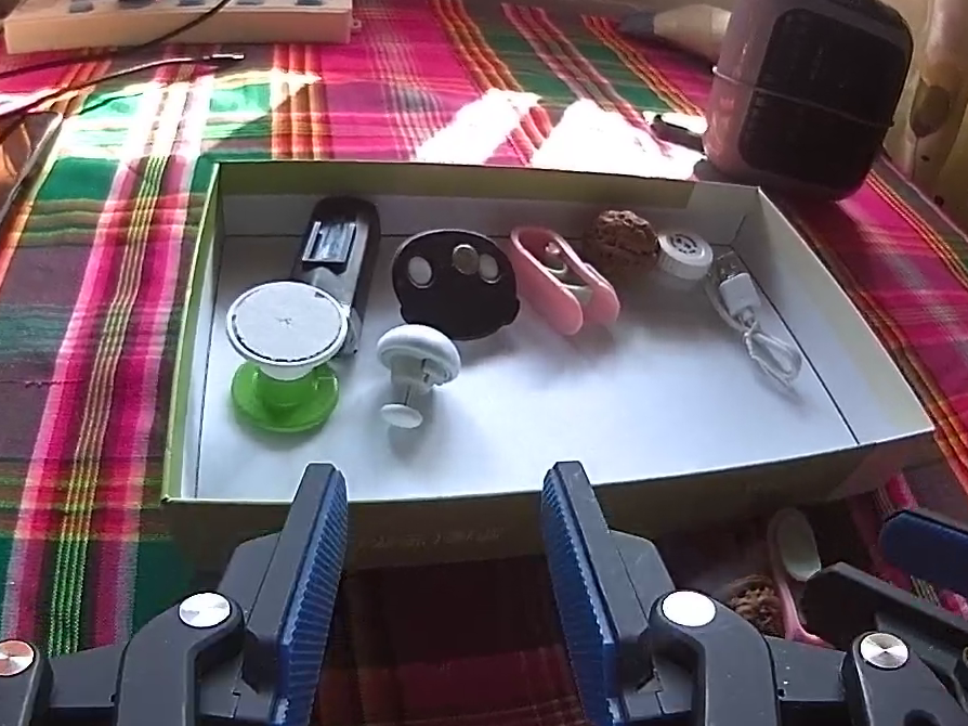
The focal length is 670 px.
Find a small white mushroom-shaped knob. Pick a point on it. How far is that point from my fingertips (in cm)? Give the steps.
Where the fingertips would meet: pixel (440, 485), depth ≈ 13.1 cm
Small white mushroom-shaped knob: pixel (421, 360), depth ≈ 19.9 cm
Forward = object depth - fingertip depth = 19.9 - 13.1 = 6.8 cm
Right of the fingertips ≈ -0.6 cm
Down from the fingertips ≈ -2.0 cm
Distance = sqrt(forward^2 + right^2 + down^2) = sqrt(6.8^2 + (-0.6)^2 + (-2.0)^2) = 7.1 cm
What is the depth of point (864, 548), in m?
0.191
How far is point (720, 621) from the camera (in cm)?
7.4
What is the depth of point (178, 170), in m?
0.288
